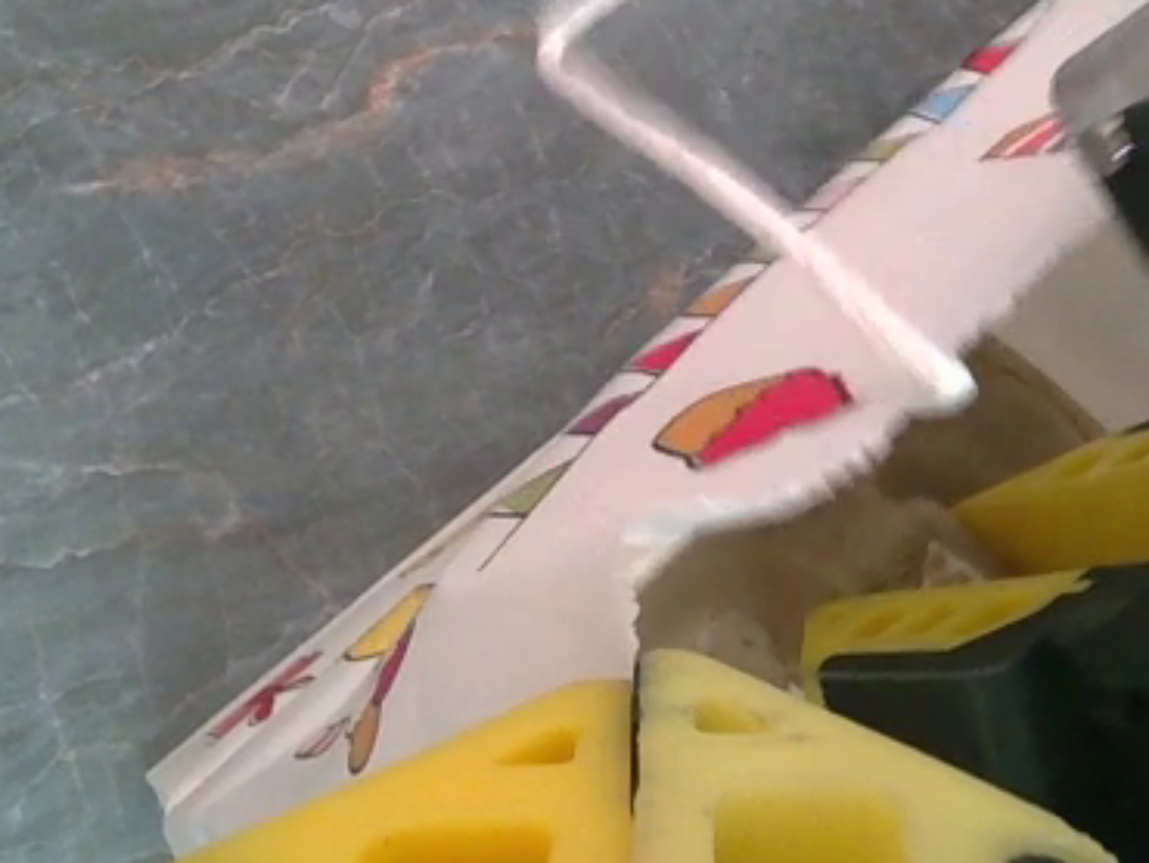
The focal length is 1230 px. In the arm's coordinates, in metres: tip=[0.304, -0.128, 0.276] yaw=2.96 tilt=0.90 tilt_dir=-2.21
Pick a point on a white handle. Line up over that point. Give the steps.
White handle: pixel (588, 85)
Going straight down, the gripper lands at: (177, 702)
Offset right in the picture ≈ 0.113 m
Offset up in the picture ≈ 0.200 m
Picture right, in the arm's axes = (cos(yaw), sin(yaw)) = (cos(2.96), sin(2.96)) = (-0.984, 0.181)
Picture up, in the arm's axes = (-sin(yaw), cos(yaw)) = (-0.181, -0.984)
Move = offset right · picture right + offset up · picture up = 0.113 · (-0.984, 0.181) + 0.200 · (-0.181, -0.984) = (-0.147, -0.176) m
Goal = tip + move = (0.304, -0.128) + (-0.147, -0.176) = (0.157, -0.304) m
Length of the move = √((-0.147)² + (-0.176)²) = 0.229 m
Lined up before the move (within 0.02 m)? 0.229 ≥ 0.02, so no
